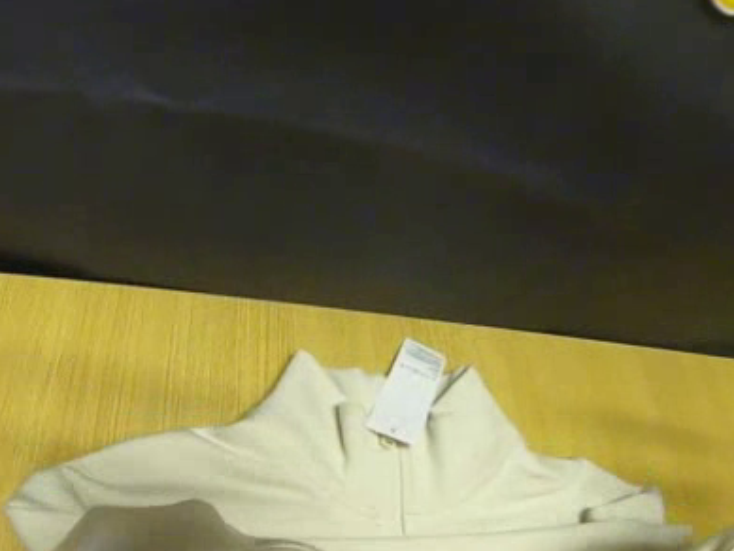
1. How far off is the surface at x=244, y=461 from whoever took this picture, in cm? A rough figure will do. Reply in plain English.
Looking through the camera, the surface at x=244, y=461 is about 33cm away.
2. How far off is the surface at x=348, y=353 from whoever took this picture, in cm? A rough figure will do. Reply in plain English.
Looking through the camera, the surface at x=348, y=353 is about 44cm away.
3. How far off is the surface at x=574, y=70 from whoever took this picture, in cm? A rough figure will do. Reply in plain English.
Looking through the camera, the surface at x=574, y=70 is about 33cm away.
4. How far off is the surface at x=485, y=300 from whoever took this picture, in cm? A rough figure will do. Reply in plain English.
Looking through the camera, the surface at x=485, y=300 is about 48cm away.
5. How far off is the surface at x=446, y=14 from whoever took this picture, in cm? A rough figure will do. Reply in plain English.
Looking through the camera, the surface at x=446, y=14 is about 30cm away.
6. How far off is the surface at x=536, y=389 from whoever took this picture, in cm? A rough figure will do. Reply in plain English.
Looking through the camera, the surface at x=536, y=389 is about 47cm away.
